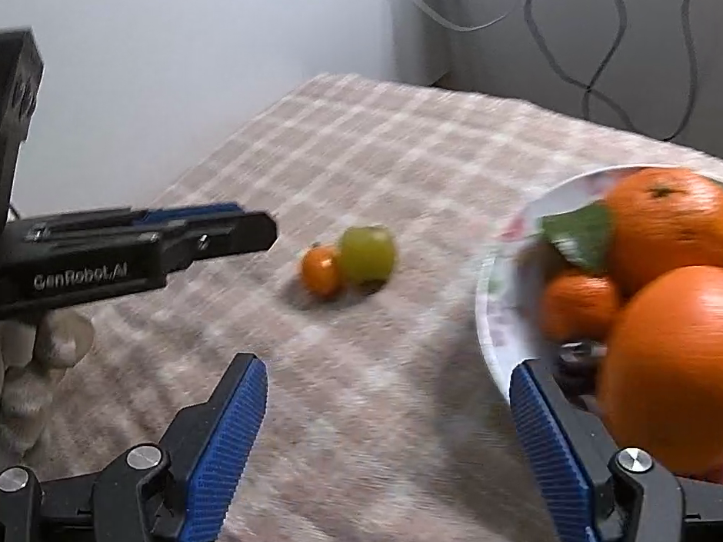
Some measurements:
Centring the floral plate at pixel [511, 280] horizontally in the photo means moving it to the left.
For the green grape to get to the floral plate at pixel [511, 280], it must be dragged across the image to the right.
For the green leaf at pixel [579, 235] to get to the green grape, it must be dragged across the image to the left.
